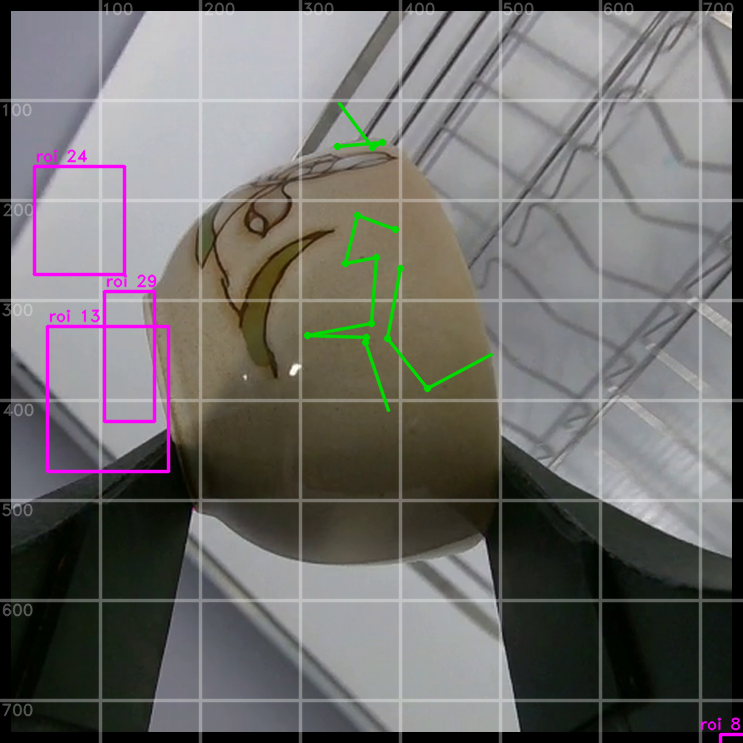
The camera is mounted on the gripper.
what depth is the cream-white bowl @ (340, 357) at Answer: 10.9 centimeters.
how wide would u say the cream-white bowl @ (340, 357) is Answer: 6.6 centimeters.
